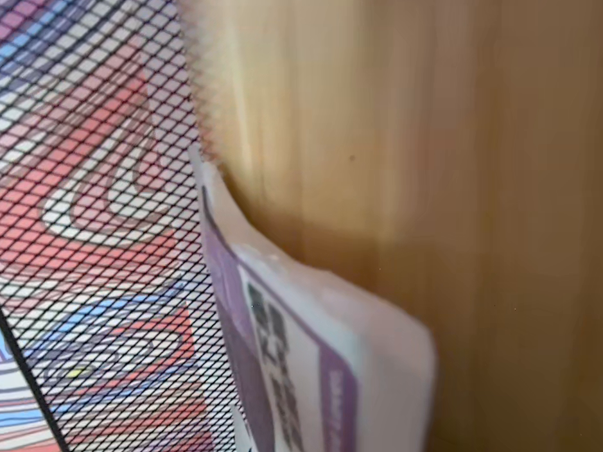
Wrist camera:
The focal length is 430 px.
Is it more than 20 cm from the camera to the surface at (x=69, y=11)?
yes
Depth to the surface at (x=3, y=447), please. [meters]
0.465 m
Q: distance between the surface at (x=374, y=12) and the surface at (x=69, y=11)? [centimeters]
32.6 cm
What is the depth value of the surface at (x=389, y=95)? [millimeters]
65 mm
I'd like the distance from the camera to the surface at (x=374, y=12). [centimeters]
6.5 cm
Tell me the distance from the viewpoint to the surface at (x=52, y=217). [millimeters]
372 mm
